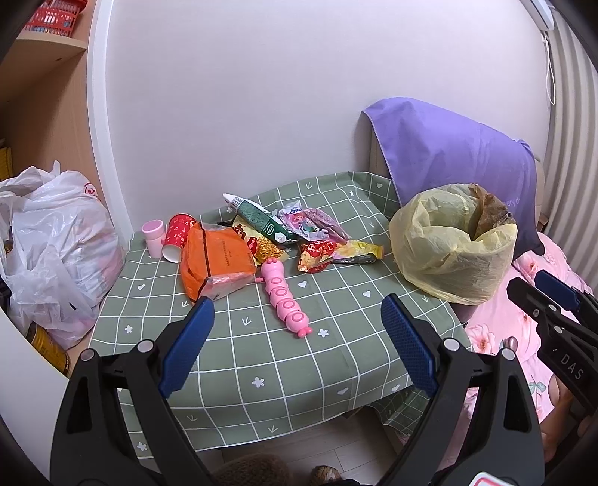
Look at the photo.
(1) Any idea how far the red-and-yellow wrapper near x=336, y=252 is from the red paper cup near x=177, y=236? Answer in cm. Roughly is fine. Don't use digits.
Solution: Thirty centimetres.
(2) Any idea how far the green wrapper near x=261, y=222 is from the worktop near x=269, y=359? Answer in cm. Roughly is fine. Don't use digits.
Solution: Twenty-four centimetres.
(3) Any idea how far the orange packet near x=215, y=258 is from the small pink cup near x=153, y=233? Answer in cm. Roughly is fine. Don't use digits.
Solution: Fifteen centimetres.
(4) Any idea how far the spot at pixel x=276, y=224 is from the pink cartoon wrapper near x=302, y=224? Answer in cm. Roughly is fine. Don't use digits.
Solution: Six centimetres.
(5) Any idea how far the pink caterpillar toy near x=284, y=299 is from the spot at pixel x=128, y=116? Answer in cm. Roughly is fine. Don't use digits.
Solution: Forty-eight centimetres.
